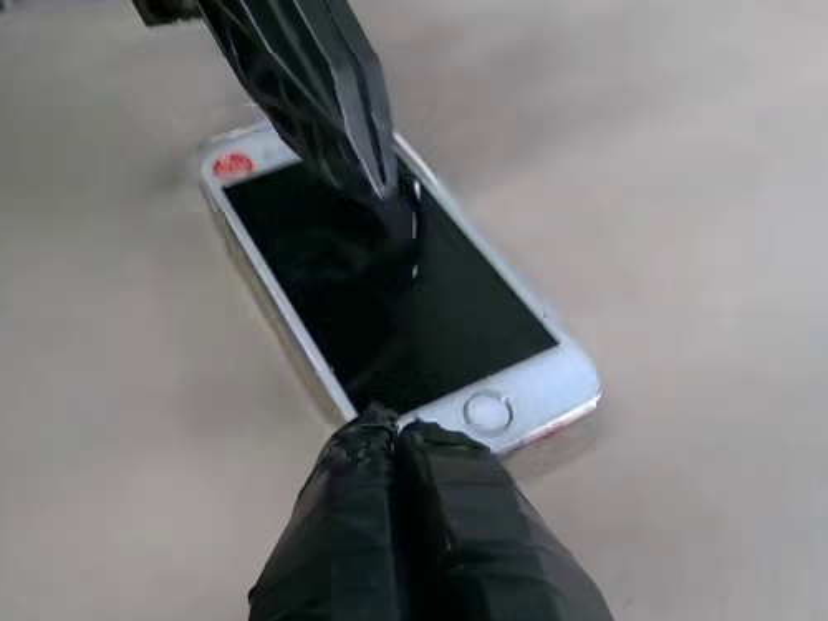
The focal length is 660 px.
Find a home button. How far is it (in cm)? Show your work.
Location: (487, 413)
Edges: (464, 412), (510, 412)
Span in the image = 510 − 464 = 46 px
Real span ≈ 1.0 cm
Depth = focal length × real span ÷ span in the image = 660 × 1.0 ÷ 46 = 14.3 cm
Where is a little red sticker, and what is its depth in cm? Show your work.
Location: (234, 164)
Edges: (212, 170), (253, 160)
Span in the image = √((253 − 212)² + (170 − 160)²) = 42 px
Real span ≈ 1.2 cm
Depth = focal length × real span ÷ span in the image = 660 × 1.2 ÷ 42 = 18.9 cm
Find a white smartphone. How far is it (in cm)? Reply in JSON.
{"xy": [469, 355], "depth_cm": 15.6}
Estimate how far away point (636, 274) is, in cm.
16.5
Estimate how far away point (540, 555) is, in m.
0.064
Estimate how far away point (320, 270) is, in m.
0.169
